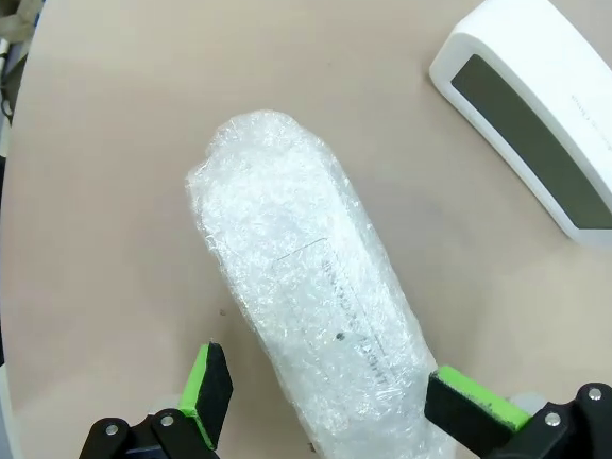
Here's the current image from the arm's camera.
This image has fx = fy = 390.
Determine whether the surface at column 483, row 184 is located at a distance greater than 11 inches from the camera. Nope
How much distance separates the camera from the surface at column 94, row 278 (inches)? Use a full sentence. In this image, the depth of the surface at column 94, row 278 is roughly 8.3 inches.
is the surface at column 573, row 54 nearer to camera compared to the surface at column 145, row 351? Yep
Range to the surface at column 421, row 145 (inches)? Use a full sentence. The camera depth at the surface at column 421, row 145 is 7.9 inches.
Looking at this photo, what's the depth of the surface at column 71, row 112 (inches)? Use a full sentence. The surface at column 71, row 112 has a depth from the camera of 8.3 inches.
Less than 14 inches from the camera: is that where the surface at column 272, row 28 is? Yep
